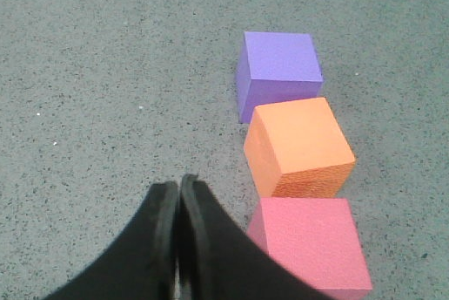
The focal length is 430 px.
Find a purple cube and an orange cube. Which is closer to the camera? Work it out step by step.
Purple cube: at (278, 69), depth ≈ 36.6 cm
Orange cube: at (298, 152), depth ≈ 31.0 cm
Compare the depths: 31.0 < 36.6
Answer: orange cube
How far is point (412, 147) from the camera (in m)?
0.393
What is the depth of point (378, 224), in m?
0.343
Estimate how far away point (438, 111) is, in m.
0.423
